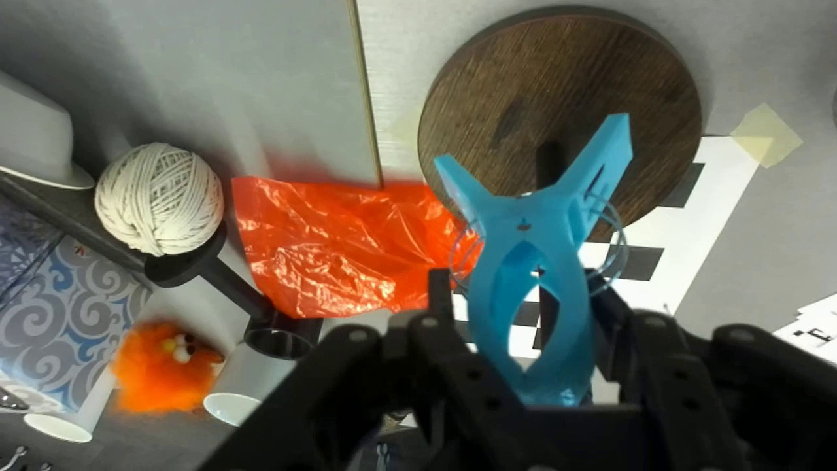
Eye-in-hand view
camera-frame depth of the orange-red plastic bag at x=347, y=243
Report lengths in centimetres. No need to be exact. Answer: I'd estimate 37 centimetres.
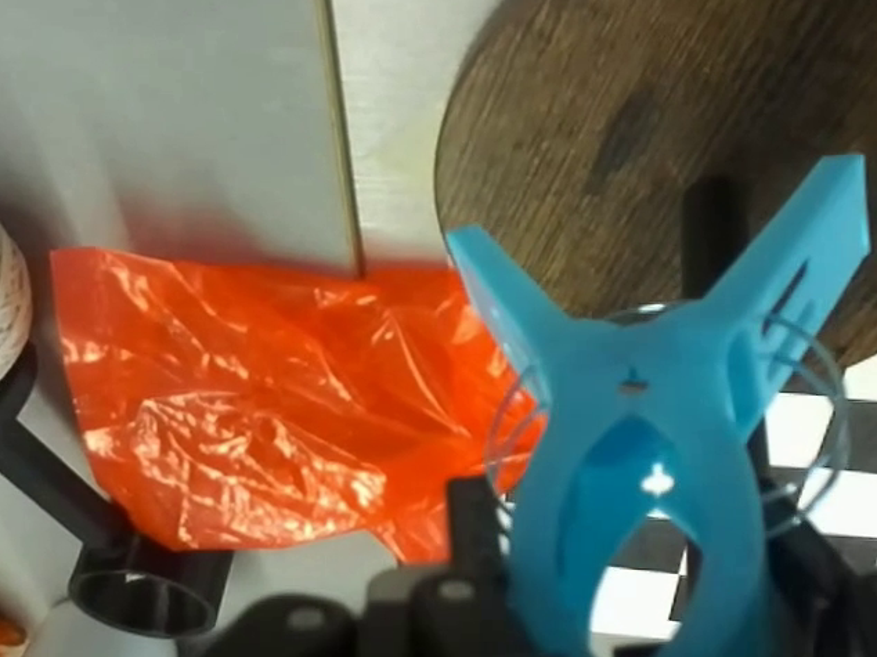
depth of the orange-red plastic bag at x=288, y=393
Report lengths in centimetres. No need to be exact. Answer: I'd estimate 38 centimetres.
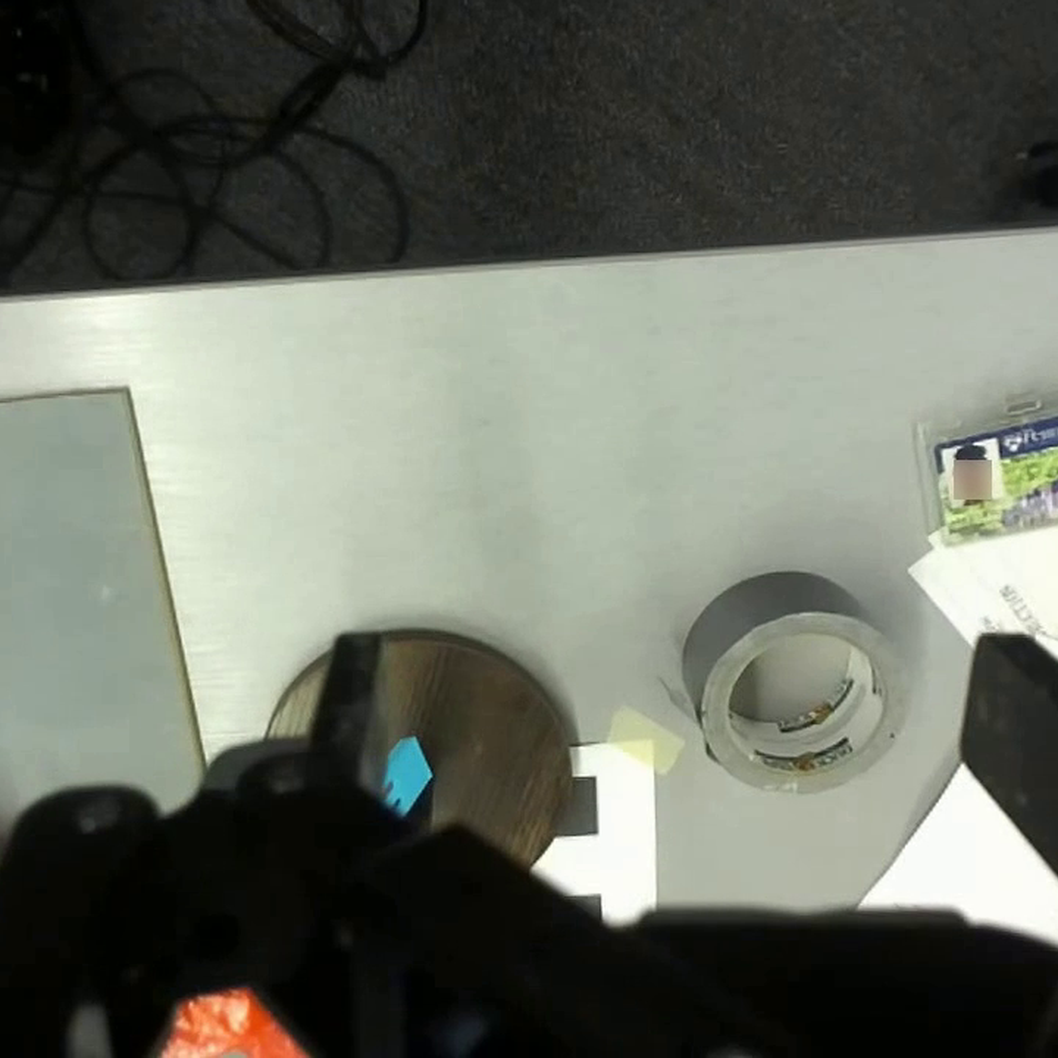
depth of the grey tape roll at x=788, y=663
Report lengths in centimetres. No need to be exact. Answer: I'd estimate 57 centimetres.
